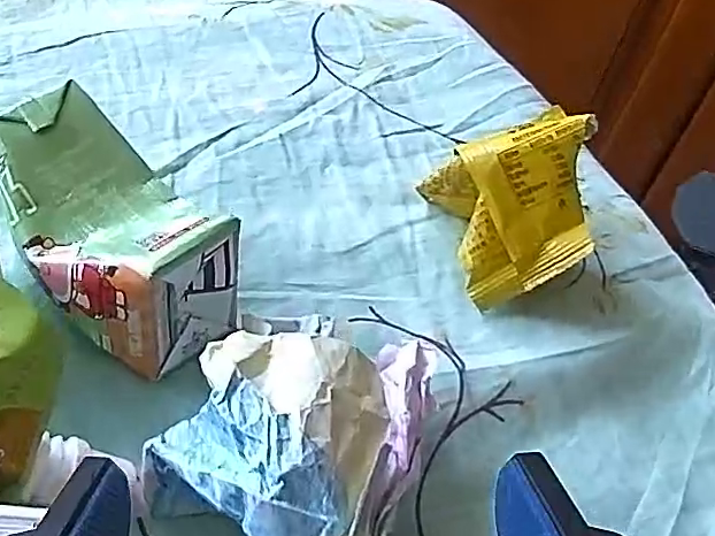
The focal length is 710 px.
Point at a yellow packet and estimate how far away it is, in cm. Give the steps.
Pixel: (515, 196)
Endpoints: (495, 134), (563, 271)
Span in the image = sqrt((563 - 495)^2 + (271 - 134)^2) = 153 px
True span: about 5.0 cm
Depth = focal length * true span / span in the image = 710 * 5.0 / 153 = 23.2 cm
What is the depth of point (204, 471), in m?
0.146
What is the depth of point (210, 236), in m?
0.177
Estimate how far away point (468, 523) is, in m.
0.185
